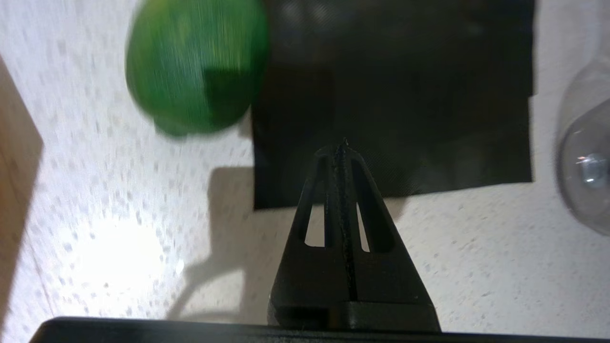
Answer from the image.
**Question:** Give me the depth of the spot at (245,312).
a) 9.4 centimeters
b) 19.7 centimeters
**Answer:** b

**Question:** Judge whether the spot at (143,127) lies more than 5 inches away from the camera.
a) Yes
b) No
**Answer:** a

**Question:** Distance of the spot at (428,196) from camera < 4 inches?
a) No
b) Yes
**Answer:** a

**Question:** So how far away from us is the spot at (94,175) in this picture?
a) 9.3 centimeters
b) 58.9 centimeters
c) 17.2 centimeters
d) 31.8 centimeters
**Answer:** c

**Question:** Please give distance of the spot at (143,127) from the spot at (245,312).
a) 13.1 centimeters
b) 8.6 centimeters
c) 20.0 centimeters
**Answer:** a

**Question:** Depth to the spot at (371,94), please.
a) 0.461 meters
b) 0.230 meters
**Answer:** b

